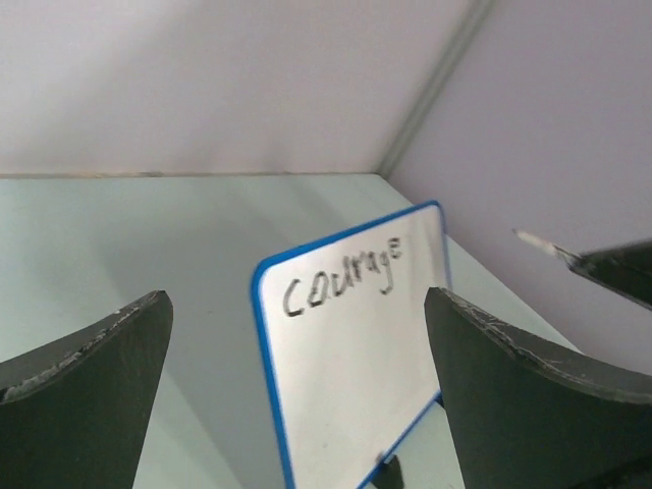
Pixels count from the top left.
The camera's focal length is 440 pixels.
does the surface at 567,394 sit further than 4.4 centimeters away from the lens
Yep
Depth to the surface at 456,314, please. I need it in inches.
4.8 inches
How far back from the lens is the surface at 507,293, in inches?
32.1 inches
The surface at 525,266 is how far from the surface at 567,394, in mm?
848 millimeters
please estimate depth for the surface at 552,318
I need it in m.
0.829 meters
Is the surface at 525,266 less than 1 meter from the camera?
Yep
